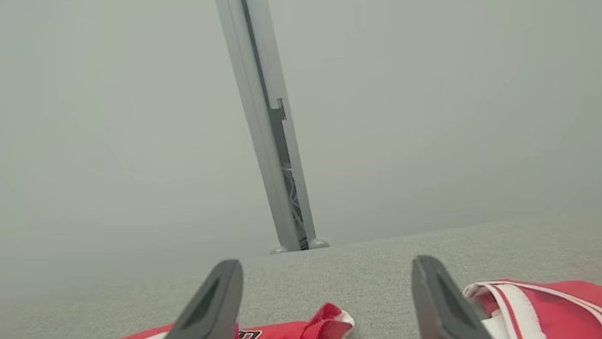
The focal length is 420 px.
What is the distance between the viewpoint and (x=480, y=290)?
0.949 feet

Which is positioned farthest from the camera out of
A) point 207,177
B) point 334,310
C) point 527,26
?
point 207,177

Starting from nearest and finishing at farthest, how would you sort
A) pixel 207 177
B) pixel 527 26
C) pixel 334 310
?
pixel 334 310 → pixel 527 26 → pixel 207 177

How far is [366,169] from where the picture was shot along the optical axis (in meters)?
0.712

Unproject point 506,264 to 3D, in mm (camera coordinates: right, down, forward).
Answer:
(177, 82, 347)

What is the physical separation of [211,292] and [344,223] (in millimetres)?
665

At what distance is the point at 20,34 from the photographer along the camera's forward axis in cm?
69.2

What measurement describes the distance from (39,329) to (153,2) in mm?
478

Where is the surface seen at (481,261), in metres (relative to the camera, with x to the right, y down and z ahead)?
(0.161, 0.082, 0.361)

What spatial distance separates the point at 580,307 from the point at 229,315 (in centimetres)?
25.3

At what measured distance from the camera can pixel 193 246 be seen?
0.771 metres

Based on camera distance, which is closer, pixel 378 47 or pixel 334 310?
pixel 334 310

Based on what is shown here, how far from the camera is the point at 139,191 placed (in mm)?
749

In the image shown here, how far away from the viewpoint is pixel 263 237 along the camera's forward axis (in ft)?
2.481

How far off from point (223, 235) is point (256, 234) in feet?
0.199

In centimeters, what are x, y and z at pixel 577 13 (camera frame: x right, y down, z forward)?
(39.3, -22.2, 61.4)

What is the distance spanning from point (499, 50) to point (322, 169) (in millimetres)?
321

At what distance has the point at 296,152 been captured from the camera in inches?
28.28

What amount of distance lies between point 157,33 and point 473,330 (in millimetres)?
690

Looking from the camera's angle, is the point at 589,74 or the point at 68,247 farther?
the point at 68,247

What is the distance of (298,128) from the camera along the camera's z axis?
0.706m

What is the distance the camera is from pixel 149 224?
76.5 centimetres
